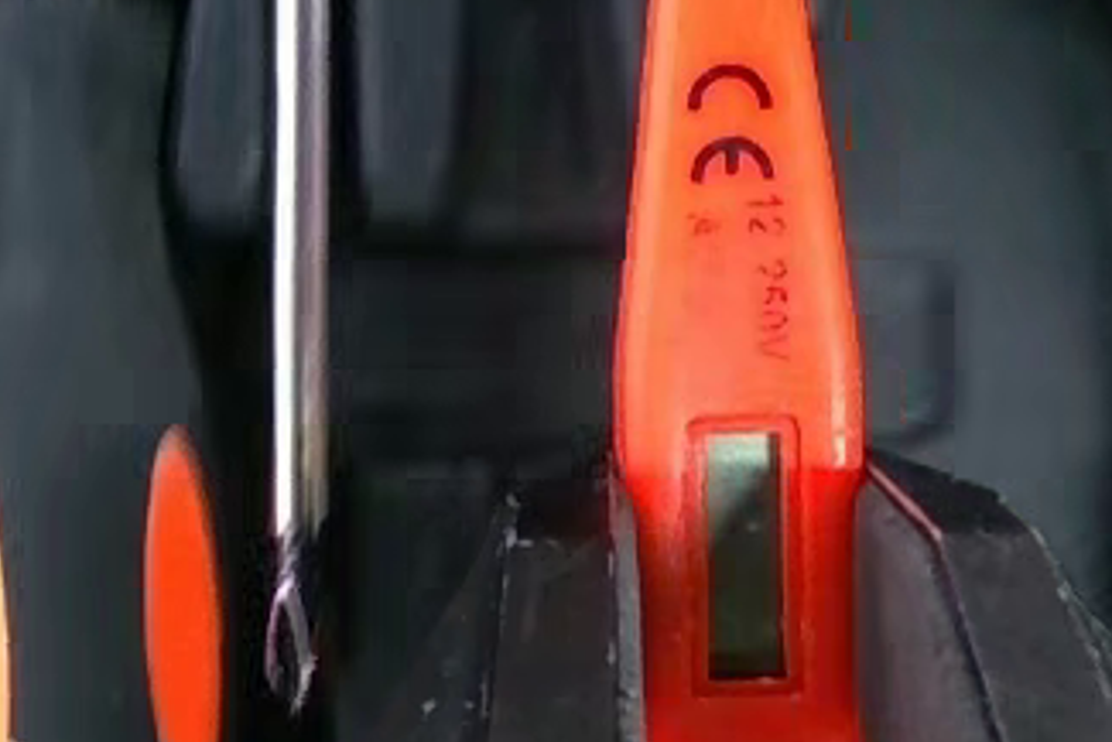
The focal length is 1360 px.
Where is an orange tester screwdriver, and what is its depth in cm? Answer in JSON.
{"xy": [713, 429], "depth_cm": 9.1}
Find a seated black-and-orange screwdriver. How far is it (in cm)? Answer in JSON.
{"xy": [66, 593], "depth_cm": 10.4}
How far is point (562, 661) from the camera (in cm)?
7.0
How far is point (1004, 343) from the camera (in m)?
0.13
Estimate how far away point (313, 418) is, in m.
0.11
